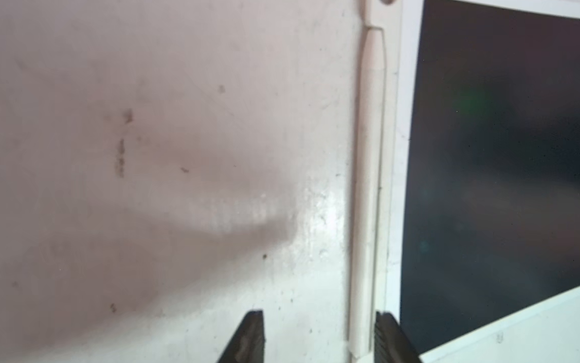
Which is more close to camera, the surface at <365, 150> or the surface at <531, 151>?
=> It looks like the surface at <365, 150> is nearer.
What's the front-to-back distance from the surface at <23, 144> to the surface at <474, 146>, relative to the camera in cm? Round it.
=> The gap is 5cm.
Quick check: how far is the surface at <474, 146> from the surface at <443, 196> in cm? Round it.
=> Roughly 2cm in a straight line.
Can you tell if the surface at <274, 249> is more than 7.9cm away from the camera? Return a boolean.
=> true
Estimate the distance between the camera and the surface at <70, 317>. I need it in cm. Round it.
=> Somewhere near 11cm.
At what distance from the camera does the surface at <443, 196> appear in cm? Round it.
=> 14cm or so.
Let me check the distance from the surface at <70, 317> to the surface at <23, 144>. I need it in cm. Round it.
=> Approximately 5cm.
